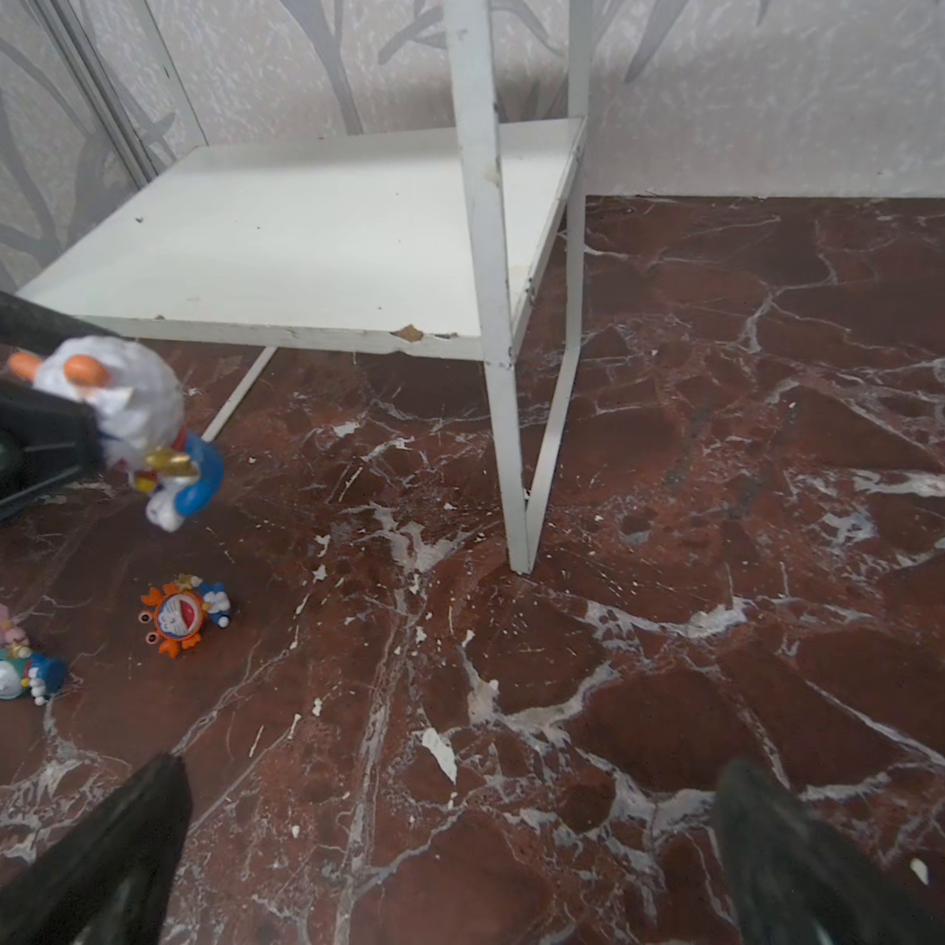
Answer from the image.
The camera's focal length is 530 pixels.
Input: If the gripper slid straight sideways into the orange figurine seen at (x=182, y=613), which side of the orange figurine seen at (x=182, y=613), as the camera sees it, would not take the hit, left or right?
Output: Left
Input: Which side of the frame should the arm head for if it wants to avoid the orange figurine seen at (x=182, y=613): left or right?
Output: Right
